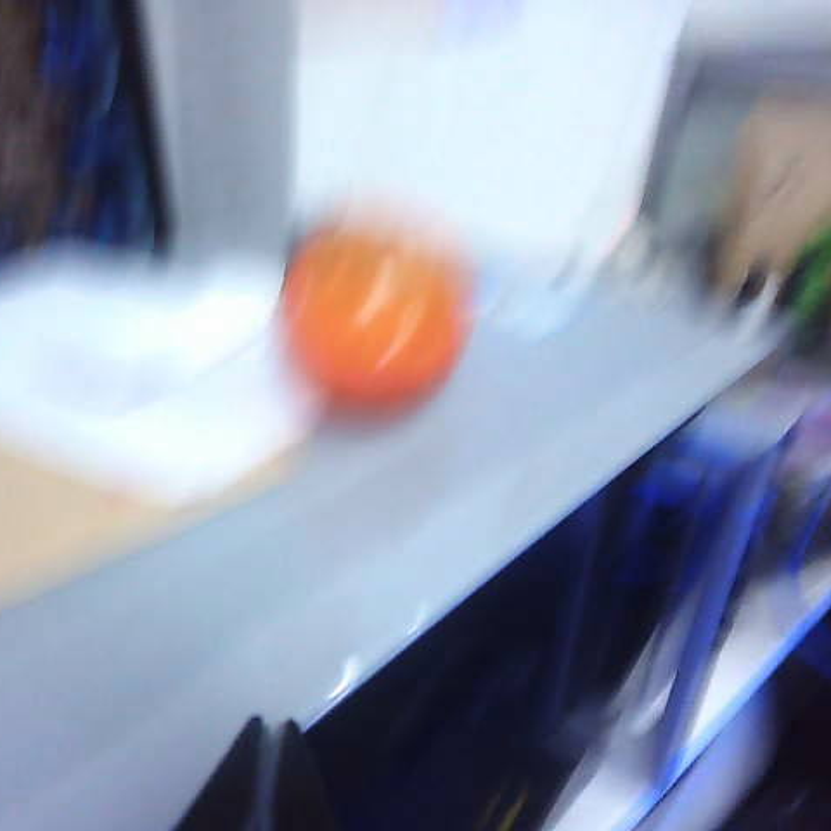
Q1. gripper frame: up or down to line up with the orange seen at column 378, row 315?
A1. down

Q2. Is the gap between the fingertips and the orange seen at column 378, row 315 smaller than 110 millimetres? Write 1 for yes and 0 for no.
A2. 0

